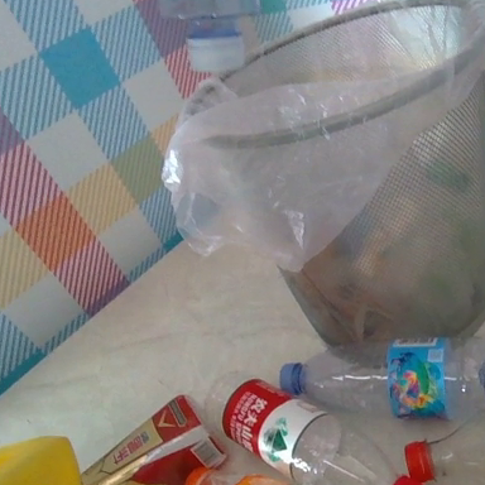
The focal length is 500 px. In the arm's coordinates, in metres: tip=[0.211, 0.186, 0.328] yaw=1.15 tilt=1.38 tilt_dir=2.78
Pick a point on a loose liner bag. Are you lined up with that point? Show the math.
Loose liner bag: pixel (235, 183)
Going straight down, the gripper lands: below the image
Gap right in the image ≈ -0.077 m
Gap up in the image ≈ 0.257 m
Image right, in the arm's axes = (cos(yaw), sin(yaw)) = (cos(1.15), sin(1.15)) = (0.408, 0.913)
Image up, in the arm's axes = (-sin(yaw), cos(yaw)) = (-0.913, 0.408)
Move = gap right · image right + gap up · image up = -0.077 · (0.408, 0.913) + 0.257 · (-0.913, 0.408) = (-0.266, 0.035) m
Target = tip + move = (0.211, 0.186) + (-0.266, 0.035) = (-0.055, 0.221) m
Distance to move = √((-0.266)² + 0.035²) = 0.268 m
Lined up (within 0.02 m)? 0.268 ≥ 0.02, so no
